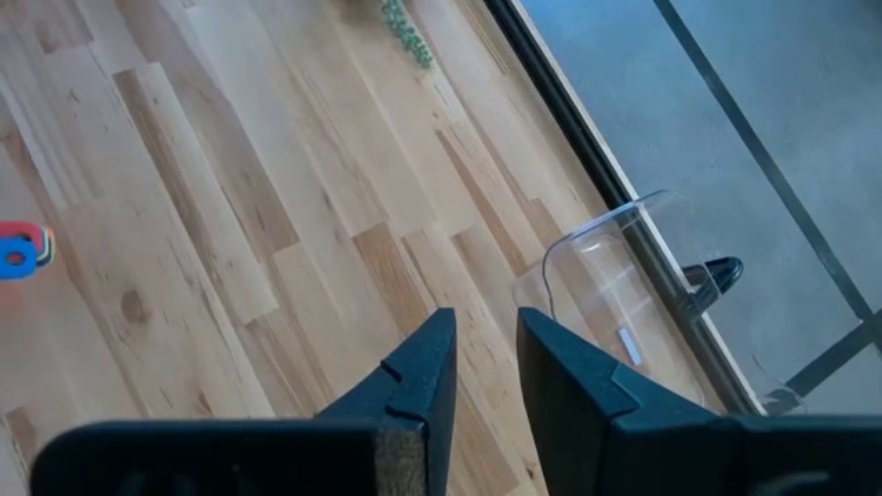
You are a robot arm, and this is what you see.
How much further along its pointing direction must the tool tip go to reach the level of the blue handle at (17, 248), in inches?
8.3in.
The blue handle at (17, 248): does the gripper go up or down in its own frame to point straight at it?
Down.
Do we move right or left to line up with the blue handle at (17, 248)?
Left.
